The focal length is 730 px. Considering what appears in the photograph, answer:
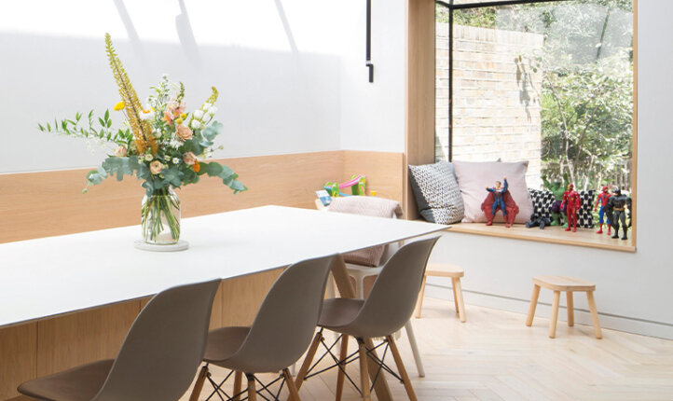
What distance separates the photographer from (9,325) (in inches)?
70.9

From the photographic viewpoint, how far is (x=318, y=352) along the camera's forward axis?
4.14 m

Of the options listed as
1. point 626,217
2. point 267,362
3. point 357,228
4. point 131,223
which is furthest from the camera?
point 626,217

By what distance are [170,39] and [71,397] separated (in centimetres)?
281

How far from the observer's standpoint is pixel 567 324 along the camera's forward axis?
4.64m

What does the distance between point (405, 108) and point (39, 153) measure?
2693 mm

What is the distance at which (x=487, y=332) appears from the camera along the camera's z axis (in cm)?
449

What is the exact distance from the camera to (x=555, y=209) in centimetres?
516

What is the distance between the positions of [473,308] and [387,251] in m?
1.32

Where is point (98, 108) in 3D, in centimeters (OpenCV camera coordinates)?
(-133, -51, 407)

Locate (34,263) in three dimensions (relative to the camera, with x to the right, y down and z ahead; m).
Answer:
(-1.05, 0.22, 2.52)

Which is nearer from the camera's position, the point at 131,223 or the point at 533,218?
the point at 131,223

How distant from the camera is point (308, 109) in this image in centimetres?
553

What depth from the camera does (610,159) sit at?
5148mm

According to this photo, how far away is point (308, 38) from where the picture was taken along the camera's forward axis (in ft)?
18.0

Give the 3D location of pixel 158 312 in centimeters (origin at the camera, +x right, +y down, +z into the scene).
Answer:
(-49, 31, 202)

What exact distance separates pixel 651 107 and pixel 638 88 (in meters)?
0.14

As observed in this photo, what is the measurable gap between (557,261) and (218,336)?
109 inches

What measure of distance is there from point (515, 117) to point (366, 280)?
190 centimetres

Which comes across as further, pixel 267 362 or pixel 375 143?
pixel 375 143

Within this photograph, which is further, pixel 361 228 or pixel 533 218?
pixel 533 218

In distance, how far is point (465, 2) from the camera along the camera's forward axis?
18.7 feet

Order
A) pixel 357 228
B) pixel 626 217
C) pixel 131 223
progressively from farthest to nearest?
pixel 626 217 → pixel 131 223 → pixel 357 228
